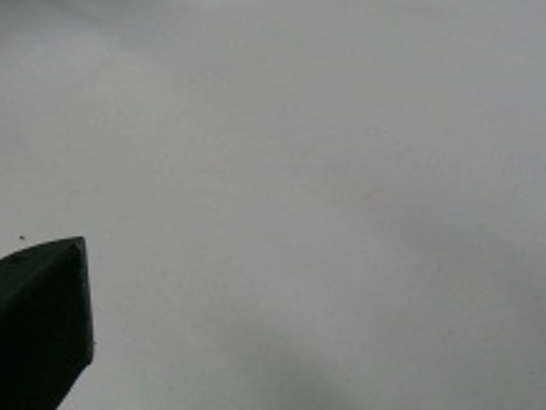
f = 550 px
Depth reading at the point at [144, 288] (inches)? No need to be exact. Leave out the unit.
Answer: 8
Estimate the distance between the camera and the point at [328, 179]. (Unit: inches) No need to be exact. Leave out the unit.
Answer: 8
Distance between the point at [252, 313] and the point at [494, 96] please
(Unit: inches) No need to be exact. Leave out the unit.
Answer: 5
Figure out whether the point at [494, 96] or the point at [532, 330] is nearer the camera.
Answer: point at [532, 330]
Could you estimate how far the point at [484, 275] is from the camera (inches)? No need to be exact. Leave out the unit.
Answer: 6
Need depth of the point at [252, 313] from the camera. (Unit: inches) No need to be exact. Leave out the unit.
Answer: 7
